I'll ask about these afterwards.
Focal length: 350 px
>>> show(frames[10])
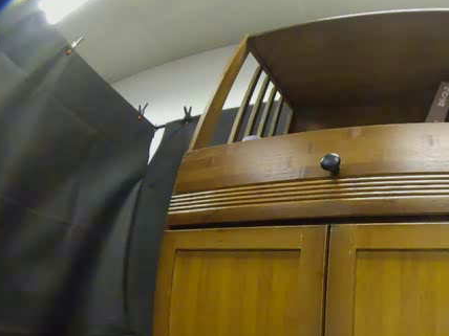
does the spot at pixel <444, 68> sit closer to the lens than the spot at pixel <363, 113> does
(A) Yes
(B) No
A
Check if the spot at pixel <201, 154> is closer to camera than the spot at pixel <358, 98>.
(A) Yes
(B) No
A
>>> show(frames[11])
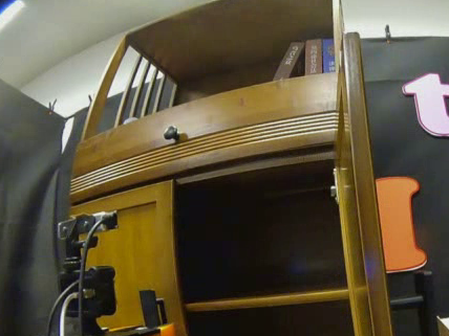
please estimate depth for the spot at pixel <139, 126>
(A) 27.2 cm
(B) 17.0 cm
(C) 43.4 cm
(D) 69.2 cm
D
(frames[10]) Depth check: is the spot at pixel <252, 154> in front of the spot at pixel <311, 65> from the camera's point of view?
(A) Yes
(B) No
A
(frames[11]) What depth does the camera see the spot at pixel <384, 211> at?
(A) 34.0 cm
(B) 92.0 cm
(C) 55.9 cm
B
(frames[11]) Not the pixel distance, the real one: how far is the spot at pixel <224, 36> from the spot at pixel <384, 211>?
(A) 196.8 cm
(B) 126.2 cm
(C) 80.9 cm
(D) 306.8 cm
C
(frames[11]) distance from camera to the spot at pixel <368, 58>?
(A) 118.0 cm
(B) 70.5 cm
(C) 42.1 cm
A
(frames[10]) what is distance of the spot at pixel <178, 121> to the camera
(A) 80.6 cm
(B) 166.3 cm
B
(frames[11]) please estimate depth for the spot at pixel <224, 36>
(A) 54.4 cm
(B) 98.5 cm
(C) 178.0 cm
B
